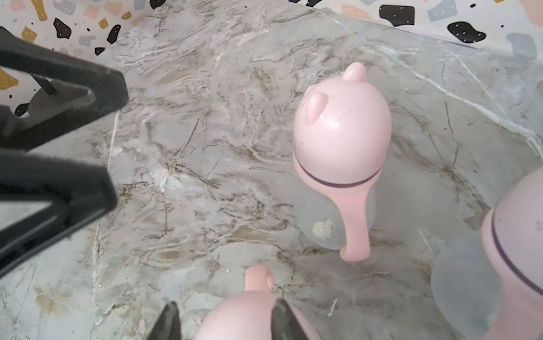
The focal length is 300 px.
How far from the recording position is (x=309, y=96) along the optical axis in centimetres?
21.0

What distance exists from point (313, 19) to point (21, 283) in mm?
586

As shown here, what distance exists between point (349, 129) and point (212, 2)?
1.858 ft

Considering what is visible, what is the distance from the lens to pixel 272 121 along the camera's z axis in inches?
17.29

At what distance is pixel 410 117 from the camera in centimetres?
41.5

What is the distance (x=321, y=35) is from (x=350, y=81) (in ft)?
1.18

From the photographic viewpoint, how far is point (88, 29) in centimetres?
61.1

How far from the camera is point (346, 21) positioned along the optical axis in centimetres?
53.4

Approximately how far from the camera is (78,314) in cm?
32.7

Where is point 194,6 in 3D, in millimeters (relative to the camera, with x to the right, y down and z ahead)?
(-172, -341, 633)

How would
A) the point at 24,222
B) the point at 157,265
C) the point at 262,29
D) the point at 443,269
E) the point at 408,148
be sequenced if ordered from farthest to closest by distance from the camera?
the point at 262,29 > the point at 408,148 > the point at 157,265 > the point at 443,269 > the point at 24,222

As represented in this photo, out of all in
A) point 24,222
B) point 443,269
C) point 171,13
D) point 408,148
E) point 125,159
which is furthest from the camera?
point 171,13

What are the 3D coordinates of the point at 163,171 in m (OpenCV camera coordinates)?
(-0.156, 0.001, 0.415)

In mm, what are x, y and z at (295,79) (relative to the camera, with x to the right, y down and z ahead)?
(34, -134, 477)

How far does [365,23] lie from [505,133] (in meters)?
0.26

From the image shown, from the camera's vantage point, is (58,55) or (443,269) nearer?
(58,55)

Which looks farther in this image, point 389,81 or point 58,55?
point 389,81

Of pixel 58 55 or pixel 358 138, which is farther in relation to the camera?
pixel 358 138

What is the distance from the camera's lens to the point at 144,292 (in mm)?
333

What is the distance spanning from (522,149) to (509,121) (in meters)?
0.04

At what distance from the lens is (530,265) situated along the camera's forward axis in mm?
183

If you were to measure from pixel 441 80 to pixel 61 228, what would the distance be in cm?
47.8

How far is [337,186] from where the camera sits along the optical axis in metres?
0.23
